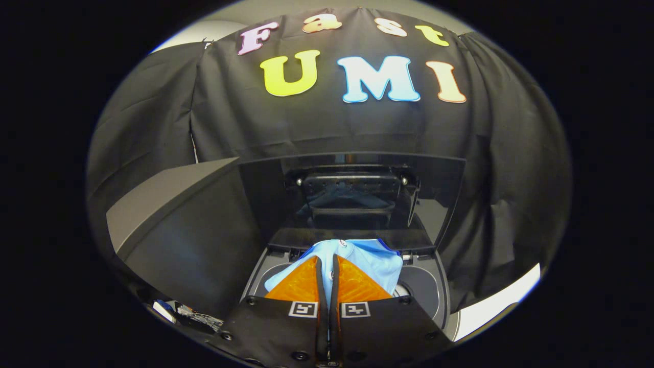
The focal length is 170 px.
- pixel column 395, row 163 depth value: 8.2 inches
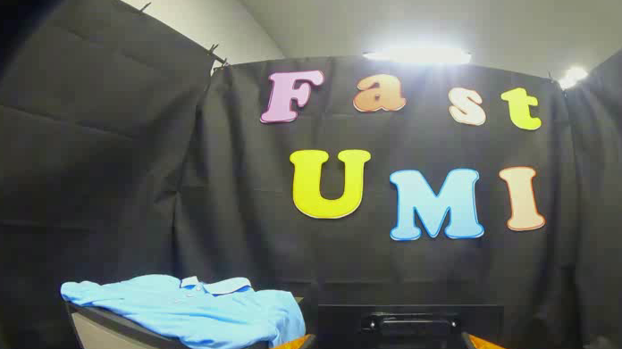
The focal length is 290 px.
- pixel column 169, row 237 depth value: 41.6 inches
